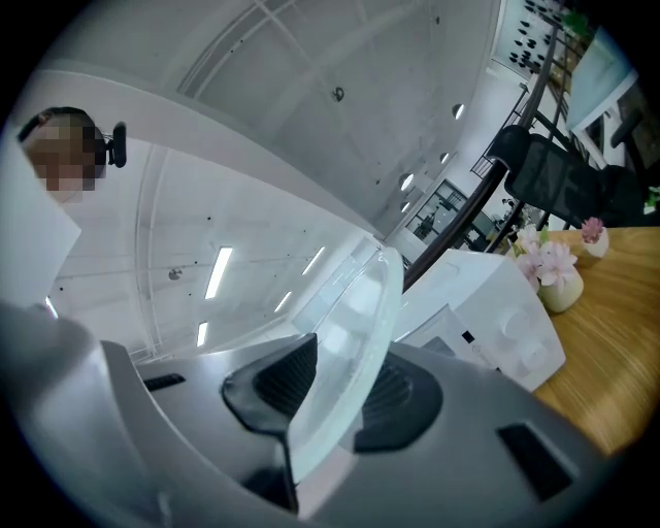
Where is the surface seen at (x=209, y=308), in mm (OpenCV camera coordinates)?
(-2853, 1118, 2932)

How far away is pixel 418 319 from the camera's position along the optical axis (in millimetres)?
223

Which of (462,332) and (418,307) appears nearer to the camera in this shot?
(462,332)

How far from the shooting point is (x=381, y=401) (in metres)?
0.068

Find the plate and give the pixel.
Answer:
[355, 321]

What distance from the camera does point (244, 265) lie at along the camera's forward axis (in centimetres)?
293.3

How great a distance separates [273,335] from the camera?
16.743ft

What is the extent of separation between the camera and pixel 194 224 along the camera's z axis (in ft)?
5.813

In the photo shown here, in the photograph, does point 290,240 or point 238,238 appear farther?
point 290,240

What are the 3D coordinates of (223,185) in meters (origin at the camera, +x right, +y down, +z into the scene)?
(-1.492, -1.010, 1.715)

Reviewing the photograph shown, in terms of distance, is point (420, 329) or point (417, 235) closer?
point (420, 329)

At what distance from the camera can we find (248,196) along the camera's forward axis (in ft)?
6.878

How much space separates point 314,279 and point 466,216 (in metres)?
5.271

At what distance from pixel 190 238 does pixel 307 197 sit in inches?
76.08

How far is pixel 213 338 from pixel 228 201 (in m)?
3.863

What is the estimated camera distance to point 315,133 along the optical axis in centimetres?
177.0

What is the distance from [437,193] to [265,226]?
5.912 metres

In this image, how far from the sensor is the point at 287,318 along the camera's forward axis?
582.8 cm
